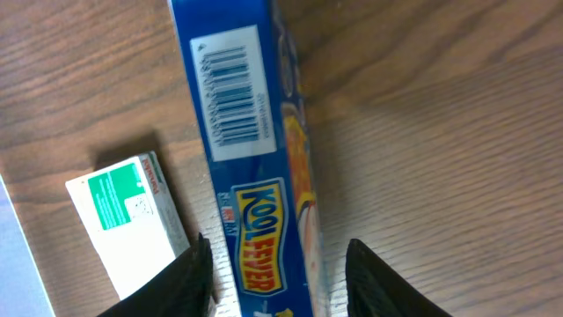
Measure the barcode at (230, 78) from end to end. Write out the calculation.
Actual size ~ 3.2 cm
Endpoints: (223, 33), (243, 156)
Size in the image = sqrt((243 - 223)**2 + (156 - 33)**2) = 125 px
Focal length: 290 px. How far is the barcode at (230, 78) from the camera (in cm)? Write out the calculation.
Depth = focal length * actual size / size in the image = 290 * 3.2 / 125 = 7.4 cm
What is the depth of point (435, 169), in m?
0.174
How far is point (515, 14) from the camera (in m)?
0.156
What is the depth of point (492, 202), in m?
0.174
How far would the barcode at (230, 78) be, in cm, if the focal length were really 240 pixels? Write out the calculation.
Depth = focal length * actual size / size in the image = 240 * 3.2 / 125 = 6.1 cm
